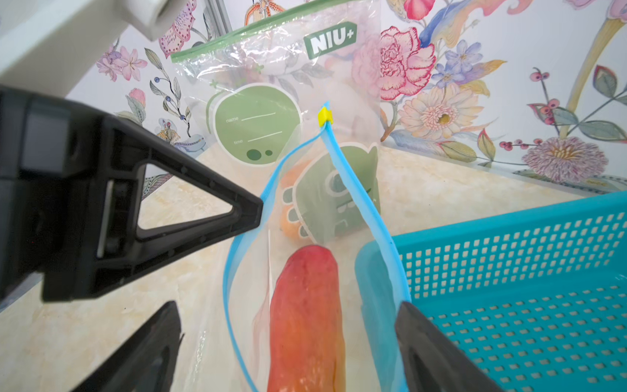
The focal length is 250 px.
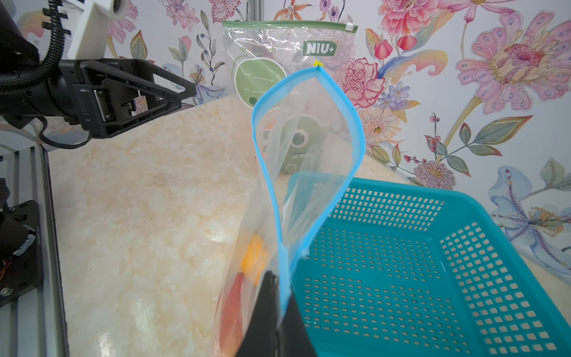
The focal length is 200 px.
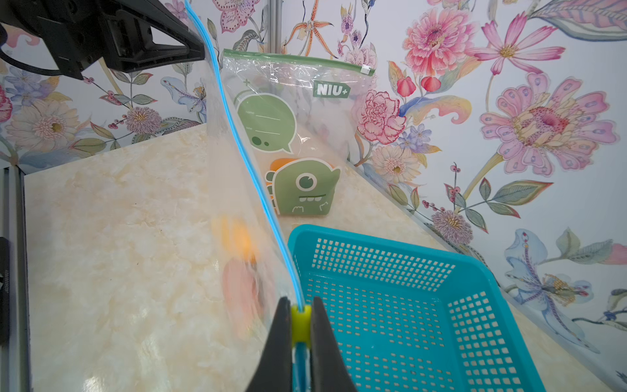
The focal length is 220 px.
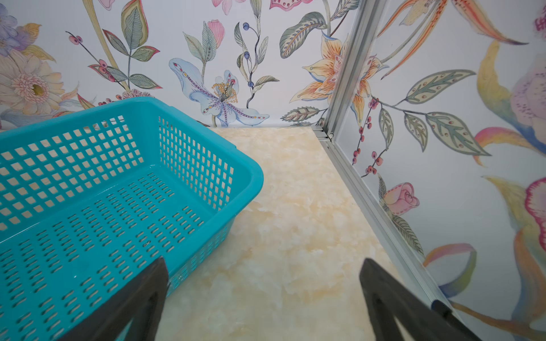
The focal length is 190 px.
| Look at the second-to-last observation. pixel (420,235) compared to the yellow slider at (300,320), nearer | yellow slider at (300,320) |
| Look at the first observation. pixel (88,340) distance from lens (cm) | 36.7 |
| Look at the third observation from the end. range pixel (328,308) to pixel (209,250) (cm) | 23.5 |
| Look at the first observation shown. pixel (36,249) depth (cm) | 6.9 |
